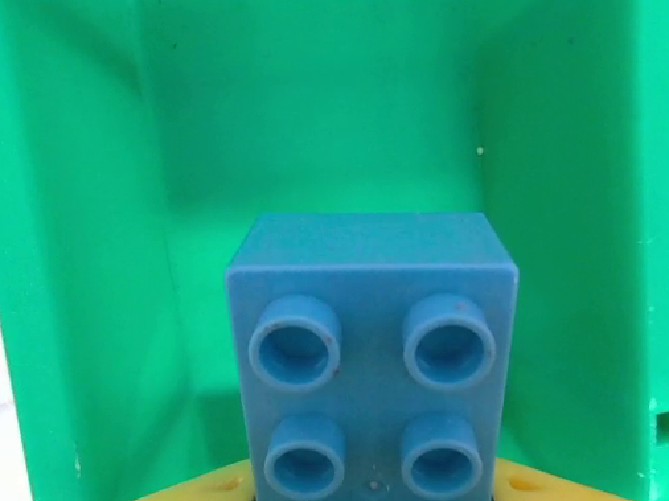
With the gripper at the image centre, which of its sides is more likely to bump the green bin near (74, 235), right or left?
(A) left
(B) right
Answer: A
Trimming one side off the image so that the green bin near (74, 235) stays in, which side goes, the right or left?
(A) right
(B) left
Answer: A
